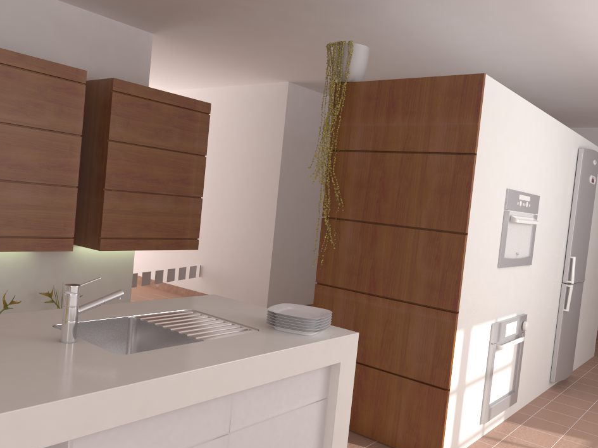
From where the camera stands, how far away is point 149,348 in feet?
6.66

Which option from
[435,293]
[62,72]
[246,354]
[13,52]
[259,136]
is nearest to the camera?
[246,354]

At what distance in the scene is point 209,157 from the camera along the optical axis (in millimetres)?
6533

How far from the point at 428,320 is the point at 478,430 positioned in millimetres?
855

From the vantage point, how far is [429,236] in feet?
9.62

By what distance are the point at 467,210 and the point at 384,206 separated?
476 mm

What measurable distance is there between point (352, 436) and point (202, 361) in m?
1.81

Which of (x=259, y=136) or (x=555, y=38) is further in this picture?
(x=259, y=136)

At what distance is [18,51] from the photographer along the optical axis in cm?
370

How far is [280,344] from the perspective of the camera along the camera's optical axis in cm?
189

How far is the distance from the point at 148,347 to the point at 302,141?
4311 mm

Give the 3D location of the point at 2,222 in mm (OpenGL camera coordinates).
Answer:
(-1788, 7, -3366)

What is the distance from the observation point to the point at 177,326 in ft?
6.54

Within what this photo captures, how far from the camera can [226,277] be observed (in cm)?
631

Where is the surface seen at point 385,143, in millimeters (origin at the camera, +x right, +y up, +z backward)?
(477, 448, -3116)

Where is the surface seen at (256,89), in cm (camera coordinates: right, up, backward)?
(-46, 146, -610)

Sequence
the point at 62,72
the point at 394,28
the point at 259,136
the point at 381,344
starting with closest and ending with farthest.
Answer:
1. the point at 381,344
2. the point at 62,72
3. the point at 394,28
4. the point at 259,136

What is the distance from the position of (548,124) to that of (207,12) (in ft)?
7.85

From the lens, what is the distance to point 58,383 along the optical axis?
132 cm

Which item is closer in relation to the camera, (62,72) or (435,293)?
(435,293)

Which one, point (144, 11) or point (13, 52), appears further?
point (144, 11)

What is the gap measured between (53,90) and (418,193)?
235 centimetres

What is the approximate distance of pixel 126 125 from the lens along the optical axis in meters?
3.96
